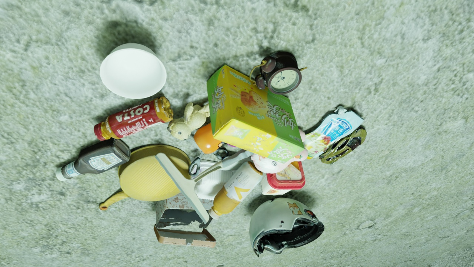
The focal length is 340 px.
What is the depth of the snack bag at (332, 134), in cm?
94.3
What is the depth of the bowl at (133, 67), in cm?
64.7
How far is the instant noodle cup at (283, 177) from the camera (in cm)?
100.5
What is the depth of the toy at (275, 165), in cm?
91.6
